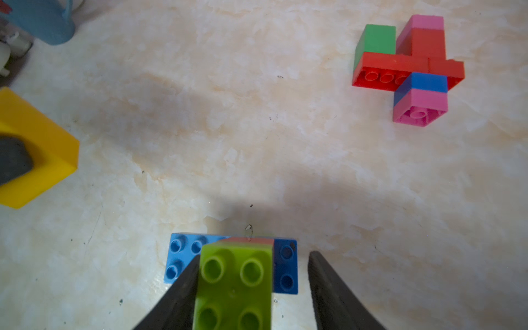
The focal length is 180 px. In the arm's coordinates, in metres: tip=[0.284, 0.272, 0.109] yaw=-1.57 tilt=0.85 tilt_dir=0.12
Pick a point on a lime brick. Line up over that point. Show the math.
Lime brick: at (234, 286)
Going straight down, the gripper lands at: (258, 264)
Error right in the picture: about -0.007 m
Error up in the picture: about -0.005 m
Picture right, in the arm's axes = (cos(yaw), sin(yaw)) = (cos(-1.57), sin(-1.57)) = (0.001, -1.000)
Picture up, in the arm's axes = (-sin(yaw), cos(yaw)) = (1.000, 0.001)
Move = error right * picture right + error up * picture up = -0.007 * (0.001, -1.000) + (-0.005) * (1.000, 0.001) = (-0.005, 0.007) m
Goal = tip + move = (0.284, 0.272) + (-0.005, 0.007) = (0.279, 0.279) m
Distance to move = sqrt((-0.005)^2 + 0.007^2) = 0.009 m
Lined up to begin with (within 0.02 m)? 0.009 < 0.02, so yes
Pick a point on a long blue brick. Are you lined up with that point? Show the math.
Long blue brick: at (183, 256)
Going straight down, the gripper lands at: (258, 264)
Error right in the picture: about -0.055 m
Error up in the picture: about 0.000 m
Picture right, in the arm's axes = (cos(yaw), sin(yaw)) = (cos(-1.57), sin(-1.57)) = (0.001, -1.000)
Picture up, in the arm's axes = (-sin(yaw), cos(yaw)) = (1.000, 0.001)
Move = error right * picture right + error up * picture up = -0.055 * (0.001, -1.000) + 0.000 * (1.000, 0.001) = (0.000, 0.055) m
Goal = tip + move = (0.284, 0.272) + (0.000, 0.055) = (0.284, 0.327) m
Distance to move = sqrt(0.000^2 + 0.055^2) = 0.055 m
Lined up (within 0.02 m)? 0.055 >= 0.02, so no
